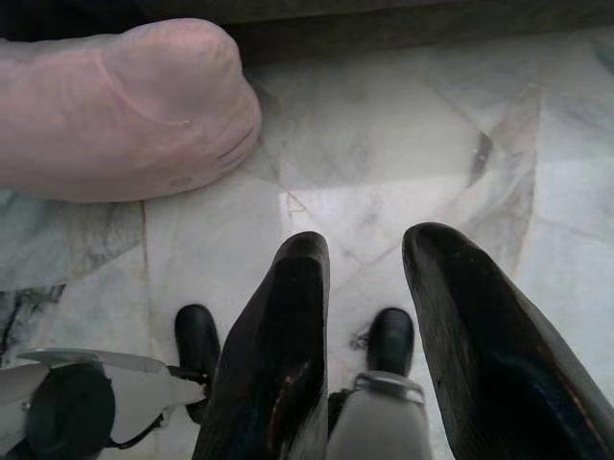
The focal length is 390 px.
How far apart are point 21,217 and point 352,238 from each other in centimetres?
60.7

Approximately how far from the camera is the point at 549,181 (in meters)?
0.674

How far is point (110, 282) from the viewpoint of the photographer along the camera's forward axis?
0.696 m

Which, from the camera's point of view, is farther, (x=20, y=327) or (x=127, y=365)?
(x=20, y=327)

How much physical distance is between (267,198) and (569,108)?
1.837 ft

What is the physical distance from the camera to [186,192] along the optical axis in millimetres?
703

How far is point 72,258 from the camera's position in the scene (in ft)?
2.309

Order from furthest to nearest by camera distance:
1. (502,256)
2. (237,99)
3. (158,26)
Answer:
1. (502,256)
2. (237,99)
3. (158,26)

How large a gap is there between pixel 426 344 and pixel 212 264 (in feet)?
2.078

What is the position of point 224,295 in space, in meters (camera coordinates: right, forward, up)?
(-0.147, 0.685, -0.126)

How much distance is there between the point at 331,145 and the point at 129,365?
47.9 centimetres

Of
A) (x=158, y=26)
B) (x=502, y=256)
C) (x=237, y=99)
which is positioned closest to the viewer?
(x=158, y=26)

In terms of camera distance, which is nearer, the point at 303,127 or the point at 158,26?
the point at 158,26

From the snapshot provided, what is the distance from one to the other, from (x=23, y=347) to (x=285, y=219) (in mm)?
521

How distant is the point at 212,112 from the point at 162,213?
0.986 ft

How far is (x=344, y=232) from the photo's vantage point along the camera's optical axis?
2.246 ft

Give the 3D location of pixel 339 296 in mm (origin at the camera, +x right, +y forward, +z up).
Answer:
(54, 672, -125)

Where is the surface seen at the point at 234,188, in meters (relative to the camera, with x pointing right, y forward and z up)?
(-0.131, 0.702, 0.064)

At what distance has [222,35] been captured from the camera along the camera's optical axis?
407mm

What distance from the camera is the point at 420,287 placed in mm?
90

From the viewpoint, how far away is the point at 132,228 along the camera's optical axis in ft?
2.308

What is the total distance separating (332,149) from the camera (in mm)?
704

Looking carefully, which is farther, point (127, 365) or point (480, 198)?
point (480, 198)
